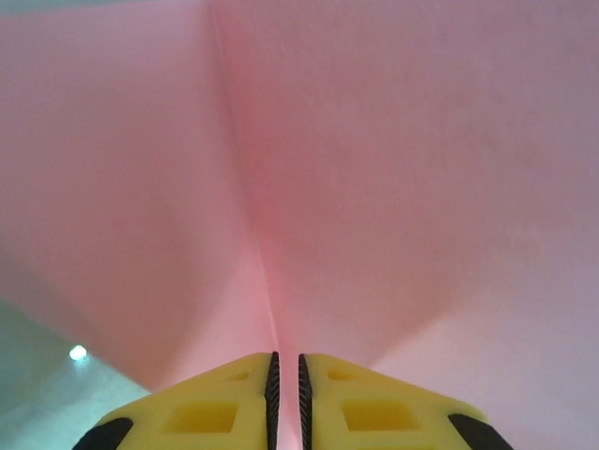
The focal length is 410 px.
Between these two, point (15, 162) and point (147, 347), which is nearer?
point (15, 162)

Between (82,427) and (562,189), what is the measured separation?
0.415 feet

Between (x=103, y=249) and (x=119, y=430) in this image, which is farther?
(x=103, y=249)

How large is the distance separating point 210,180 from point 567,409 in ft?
0.393

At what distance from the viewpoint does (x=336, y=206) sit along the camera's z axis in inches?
4.06

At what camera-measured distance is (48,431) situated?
0.086m

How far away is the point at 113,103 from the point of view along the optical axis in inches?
2.95

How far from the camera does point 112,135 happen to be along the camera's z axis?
0.077m

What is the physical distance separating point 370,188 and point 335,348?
0.156 ft

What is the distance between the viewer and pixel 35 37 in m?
0.063

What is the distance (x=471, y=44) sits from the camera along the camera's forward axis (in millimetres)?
87

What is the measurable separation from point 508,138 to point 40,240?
101 mm

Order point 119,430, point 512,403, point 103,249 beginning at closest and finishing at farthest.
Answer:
point 119,430
point 103,249
point 512,403

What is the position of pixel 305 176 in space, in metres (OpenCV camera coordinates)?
(0.001, -0.012, 0.101)

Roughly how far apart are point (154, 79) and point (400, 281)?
0.076 metres

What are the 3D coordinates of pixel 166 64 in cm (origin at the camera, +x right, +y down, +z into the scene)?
(-2.7, -3.3, 8.1)

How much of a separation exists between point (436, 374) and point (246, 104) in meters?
0.092

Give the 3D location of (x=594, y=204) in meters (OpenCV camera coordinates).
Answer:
(0.070, -0.005, 0.099)

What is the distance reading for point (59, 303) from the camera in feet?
0.260

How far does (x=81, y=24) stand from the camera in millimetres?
67

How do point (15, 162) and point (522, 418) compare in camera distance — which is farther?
point (522, 418)

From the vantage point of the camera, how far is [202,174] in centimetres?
9.5

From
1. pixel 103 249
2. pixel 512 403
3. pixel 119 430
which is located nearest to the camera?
pixel 119 430
